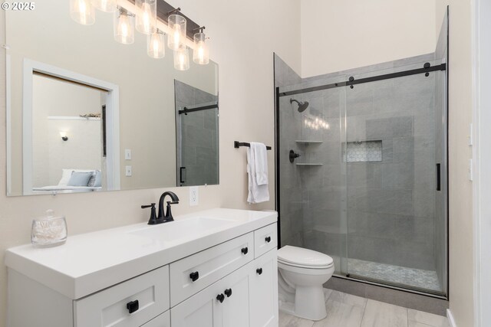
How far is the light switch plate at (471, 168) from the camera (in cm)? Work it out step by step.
Endpoints: (471, 158), (471, 181)
Physical size ≈ 11.6 cm
Size in the image = 181 - 158 = 23 px
Focal length ≈ 260 px
Depth = focal length × physical size / size in the image = 260 × 11.6 / 23 = 131.1 cm
